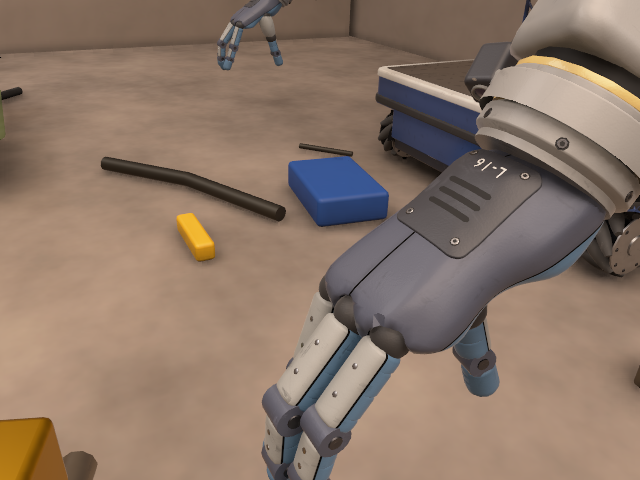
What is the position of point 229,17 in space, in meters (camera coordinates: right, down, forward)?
(-0.390, -0.960, 2.394)

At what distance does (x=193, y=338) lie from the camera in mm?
616

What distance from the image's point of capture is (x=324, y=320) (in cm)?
19.1

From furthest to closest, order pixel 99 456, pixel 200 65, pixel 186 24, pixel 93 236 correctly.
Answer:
pixel 186 24
pixel 200 65
pixel 93 236
pixel 99 456

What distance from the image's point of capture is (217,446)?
485 mm

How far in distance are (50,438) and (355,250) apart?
188 mm

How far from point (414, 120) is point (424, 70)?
0.12 meters

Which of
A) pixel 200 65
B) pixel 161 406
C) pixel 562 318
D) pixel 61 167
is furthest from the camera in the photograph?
pixel 200 65

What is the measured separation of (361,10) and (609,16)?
2622 mm

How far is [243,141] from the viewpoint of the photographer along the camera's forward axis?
1232 mm

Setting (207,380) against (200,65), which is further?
(200,65)

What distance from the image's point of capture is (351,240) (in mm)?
830

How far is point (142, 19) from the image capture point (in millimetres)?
2243

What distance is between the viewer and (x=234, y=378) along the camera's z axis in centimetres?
56.1

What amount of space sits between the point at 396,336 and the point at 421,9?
2.27 metres

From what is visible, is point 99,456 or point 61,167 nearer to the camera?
point 99,456

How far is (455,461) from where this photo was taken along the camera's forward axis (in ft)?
1.57

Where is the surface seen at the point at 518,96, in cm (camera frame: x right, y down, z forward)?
(6.3, -4.5, 17.5)

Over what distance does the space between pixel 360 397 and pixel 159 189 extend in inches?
34.32

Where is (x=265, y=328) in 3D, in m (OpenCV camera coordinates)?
(-0.062, 0.101, 0.636)

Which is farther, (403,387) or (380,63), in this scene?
(380,63)

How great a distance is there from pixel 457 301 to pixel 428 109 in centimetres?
85.2

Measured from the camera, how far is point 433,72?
41.58 inches
